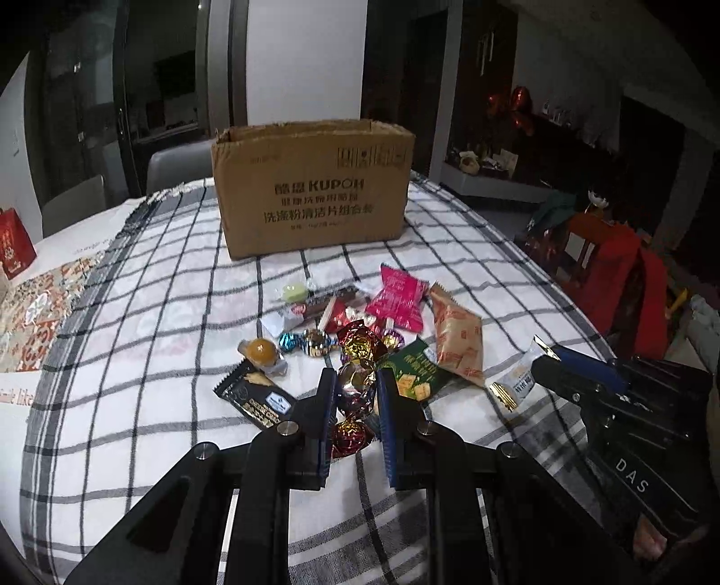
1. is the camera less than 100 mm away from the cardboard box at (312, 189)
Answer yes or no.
No.
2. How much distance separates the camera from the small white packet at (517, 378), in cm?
16 cm.
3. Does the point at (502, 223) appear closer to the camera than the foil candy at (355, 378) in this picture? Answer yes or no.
No.
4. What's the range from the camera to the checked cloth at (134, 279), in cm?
29 cm.
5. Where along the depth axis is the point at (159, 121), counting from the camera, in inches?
89 in.
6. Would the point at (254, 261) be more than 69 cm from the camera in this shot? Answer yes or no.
No.
